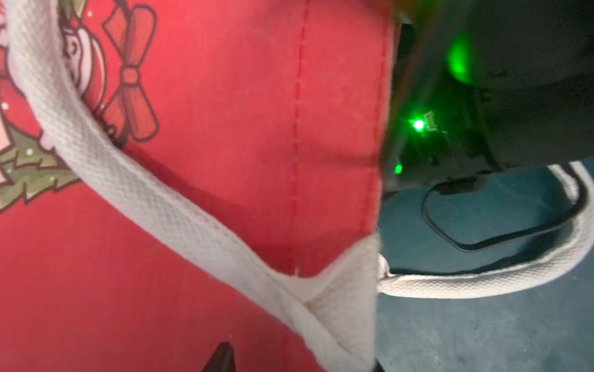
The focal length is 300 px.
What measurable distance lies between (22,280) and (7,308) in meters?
0.013

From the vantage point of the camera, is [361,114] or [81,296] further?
[81,296]

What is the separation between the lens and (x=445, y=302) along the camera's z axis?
0.230m

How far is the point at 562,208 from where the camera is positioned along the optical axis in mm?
214

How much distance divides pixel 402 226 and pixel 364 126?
0.173 meters

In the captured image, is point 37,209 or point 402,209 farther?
point 402,209

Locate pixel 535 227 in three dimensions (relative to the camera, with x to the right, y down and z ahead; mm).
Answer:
(169, 26, 217)

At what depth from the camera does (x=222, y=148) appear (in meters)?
0.096

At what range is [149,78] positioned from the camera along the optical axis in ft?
0.324

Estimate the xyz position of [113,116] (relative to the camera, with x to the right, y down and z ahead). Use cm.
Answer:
(-6.5, -2.3, 10.3)

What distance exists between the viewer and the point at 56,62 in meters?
0.102

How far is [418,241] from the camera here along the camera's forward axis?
23.4 cm

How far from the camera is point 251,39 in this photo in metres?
0.090

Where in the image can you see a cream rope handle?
[127,175]

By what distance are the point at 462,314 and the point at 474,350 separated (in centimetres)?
2.4

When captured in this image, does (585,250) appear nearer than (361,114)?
No

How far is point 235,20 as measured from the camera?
0.092 metres

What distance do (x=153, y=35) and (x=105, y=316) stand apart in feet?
0.323
